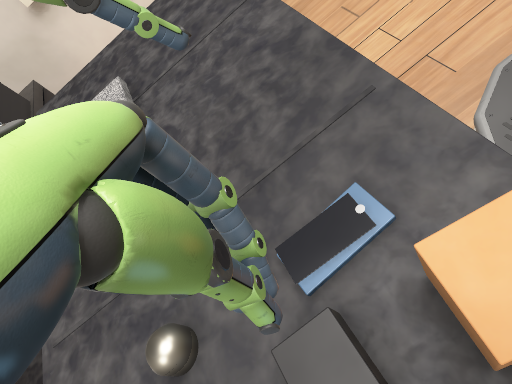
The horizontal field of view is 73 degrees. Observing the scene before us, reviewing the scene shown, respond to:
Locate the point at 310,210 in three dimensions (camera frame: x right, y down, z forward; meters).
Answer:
(0.074, 0.025, 0.474)

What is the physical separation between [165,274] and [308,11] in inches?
81.38

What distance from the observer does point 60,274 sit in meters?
0.063

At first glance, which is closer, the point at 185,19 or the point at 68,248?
the point at 68,248

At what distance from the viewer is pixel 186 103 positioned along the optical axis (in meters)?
0.733

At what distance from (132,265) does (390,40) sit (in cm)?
169.3

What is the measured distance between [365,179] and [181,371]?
343 mm

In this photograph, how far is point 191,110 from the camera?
713 mm

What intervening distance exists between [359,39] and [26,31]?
2.164 meters

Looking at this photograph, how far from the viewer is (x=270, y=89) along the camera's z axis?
2.041 feet

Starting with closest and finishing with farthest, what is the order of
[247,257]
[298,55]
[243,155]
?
[247,257]
[243,155]
[298,55]

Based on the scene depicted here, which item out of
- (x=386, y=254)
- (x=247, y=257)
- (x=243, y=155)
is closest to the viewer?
(x=247, y=257)

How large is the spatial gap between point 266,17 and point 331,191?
1.483 ft

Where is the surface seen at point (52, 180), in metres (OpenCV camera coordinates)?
(-0.041, -0.002, 0.070)

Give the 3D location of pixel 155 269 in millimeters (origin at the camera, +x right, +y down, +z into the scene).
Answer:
(-25, 20, 88)

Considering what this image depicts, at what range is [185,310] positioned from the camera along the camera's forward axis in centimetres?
50.2

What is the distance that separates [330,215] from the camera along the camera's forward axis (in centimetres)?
44.2

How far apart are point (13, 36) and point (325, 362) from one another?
2.852 metres

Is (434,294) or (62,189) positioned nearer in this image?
(62,189)

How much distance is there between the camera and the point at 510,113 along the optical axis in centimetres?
87.3

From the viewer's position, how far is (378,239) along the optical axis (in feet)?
1.350

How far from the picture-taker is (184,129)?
0.696 m
